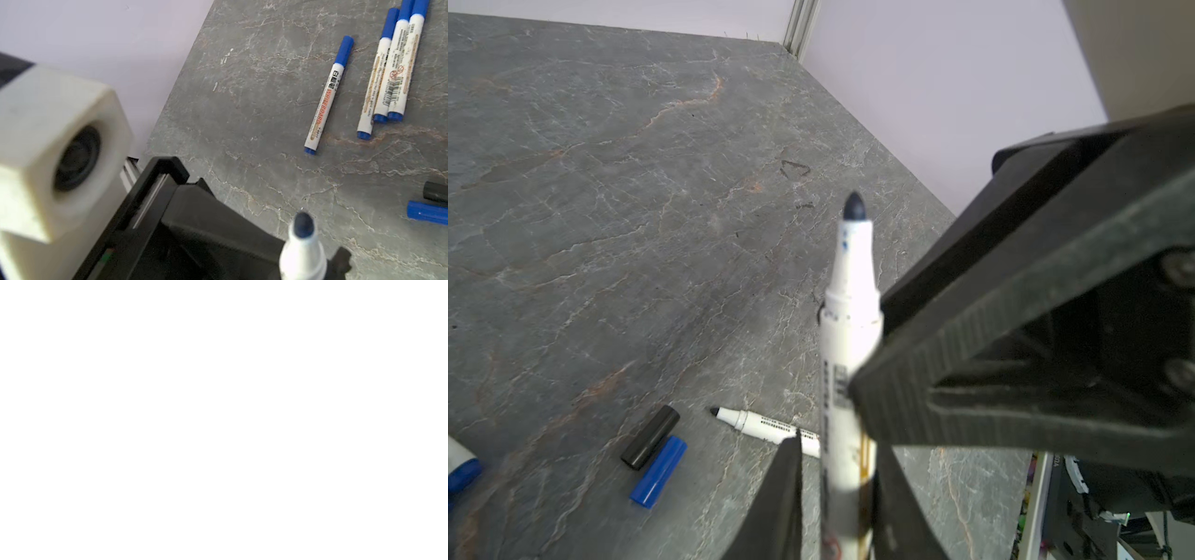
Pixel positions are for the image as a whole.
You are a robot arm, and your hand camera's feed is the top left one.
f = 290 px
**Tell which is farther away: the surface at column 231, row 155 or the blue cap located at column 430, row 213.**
the surface at column 231, row 155

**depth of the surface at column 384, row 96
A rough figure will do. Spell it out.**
two hundred forty-eight millimetres

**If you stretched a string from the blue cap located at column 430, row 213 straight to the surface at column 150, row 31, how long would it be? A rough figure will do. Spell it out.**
six hundred fifteen millimetres

